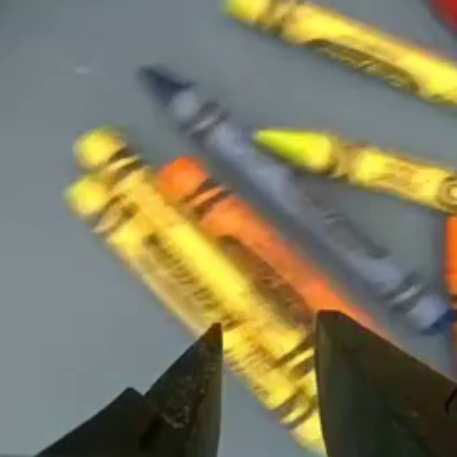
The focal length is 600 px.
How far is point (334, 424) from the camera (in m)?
0.093
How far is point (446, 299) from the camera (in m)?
0.140
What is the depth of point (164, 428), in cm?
6.5
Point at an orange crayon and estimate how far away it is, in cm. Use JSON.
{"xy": [293, 286], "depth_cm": 13.8}
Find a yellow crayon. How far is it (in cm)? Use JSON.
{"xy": [269, 358], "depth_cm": 13.6}
